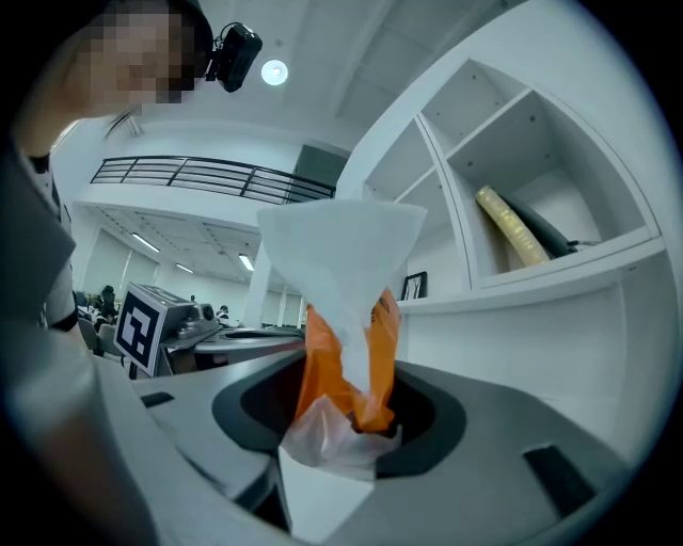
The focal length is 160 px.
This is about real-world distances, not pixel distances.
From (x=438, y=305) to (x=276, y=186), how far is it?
10.231 feet

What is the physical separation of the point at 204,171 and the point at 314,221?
3884 millimetres

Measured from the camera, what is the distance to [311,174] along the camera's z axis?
2.909 m

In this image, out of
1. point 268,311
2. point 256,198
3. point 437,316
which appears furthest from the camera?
point 268,311

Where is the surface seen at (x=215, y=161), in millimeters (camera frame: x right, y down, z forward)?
(-2451, -2126, 2258)

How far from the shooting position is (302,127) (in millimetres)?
2523

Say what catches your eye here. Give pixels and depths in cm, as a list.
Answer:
- white tissue (345,257): 7.6 cm
- orange wrapper (335,365): 7.5 cm

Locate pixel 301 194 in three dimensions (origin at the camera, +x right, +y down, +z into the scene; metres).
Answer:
(-0.741, -1.392, 2.691)

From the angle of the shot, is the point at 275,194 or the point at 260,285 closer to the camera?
the point at 260,285

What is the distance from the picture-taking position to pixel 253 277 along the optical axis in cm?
191.2

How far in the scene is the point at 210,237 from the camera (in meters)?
2.795

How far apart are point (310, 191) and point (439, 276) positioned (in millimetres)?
2831

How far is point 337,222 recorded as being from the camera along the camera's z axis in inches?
2.89

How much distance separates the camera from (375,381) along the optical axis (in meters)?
0.065

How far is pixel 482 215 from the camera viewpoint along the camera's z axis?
296 mm

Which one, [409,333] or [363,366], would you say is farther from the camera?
[409,333]

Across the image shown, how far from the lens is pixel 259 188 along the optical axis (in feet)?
8.157

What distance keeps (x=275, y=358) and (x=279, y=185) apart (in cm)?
320.6
